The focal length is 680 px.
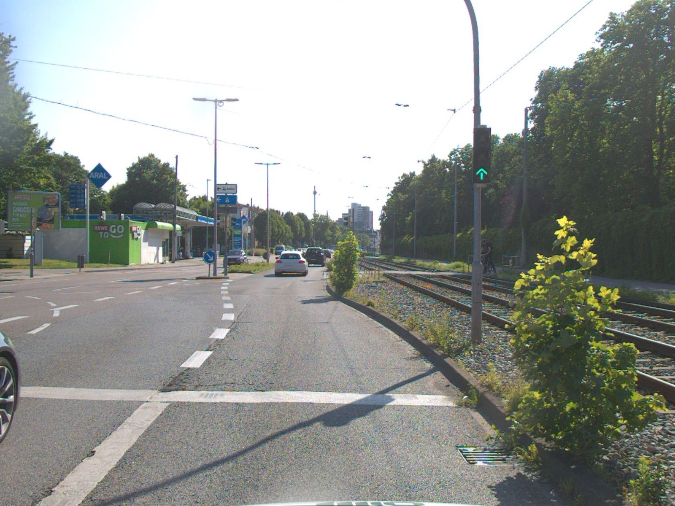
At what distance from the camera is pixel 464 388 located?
785 cm

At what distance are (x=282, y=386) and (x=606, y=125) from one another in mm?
37420

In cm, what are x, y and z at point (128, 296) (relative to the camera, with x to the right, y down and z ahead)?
(-671, 134, 2187)

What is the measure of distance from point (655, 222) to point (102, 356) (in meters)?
26.0

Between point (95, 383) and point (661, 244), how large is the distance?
26.8 meters

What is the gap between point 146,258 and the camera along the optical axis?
213 feet

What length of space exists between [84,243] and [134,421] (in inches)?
2256

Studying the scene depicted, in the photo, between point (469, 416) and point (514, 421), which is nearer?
point (514, 421)

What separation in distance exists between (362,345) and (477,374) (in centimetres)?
321

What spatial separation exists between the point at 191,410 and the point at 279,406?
90 cm

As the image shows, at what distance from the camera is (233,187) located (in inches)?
1448

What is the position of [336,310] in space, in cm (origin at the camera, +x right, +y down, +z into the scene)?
(-4, 141, 1729)

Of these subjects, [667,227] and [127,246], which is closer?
[667,227]

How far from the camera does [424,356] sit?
10.2m

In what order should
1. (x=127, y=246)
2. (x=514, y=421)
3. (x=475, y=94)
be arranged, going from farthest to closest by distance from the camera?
(x=127, y=246), (x=475, y=94), (x=514, y=421)

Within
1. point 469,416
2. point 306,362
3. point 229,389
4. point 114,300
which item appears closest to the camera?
point 469,416

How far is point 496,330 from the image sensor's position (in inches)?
524

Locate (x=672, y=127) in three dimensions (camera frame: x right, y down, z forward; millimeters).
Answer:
(17129, -6096, 34930)

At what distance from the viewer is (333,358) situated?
9784mm

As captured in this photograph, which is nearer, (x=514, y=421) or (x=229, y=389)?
(x=514, y=421)

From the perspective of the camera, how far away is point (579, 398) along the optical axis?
4499 millimetres

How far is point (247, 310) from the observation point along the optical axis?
1716 cm

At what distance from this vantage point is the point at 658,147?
3952 cm
